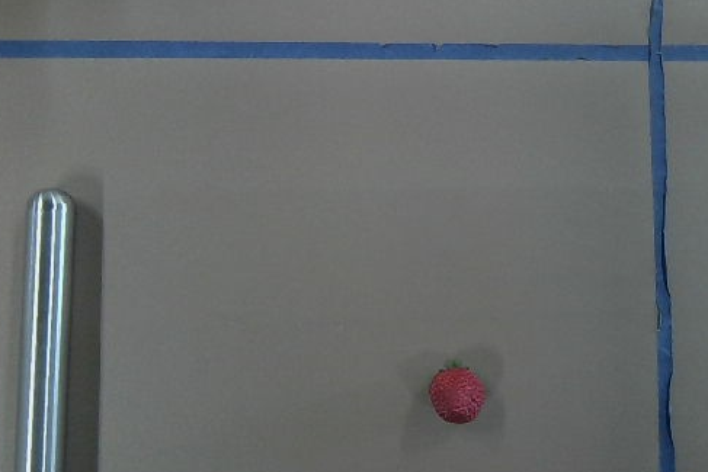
will need to grip the strawberry, how wide is it
0.030 meters
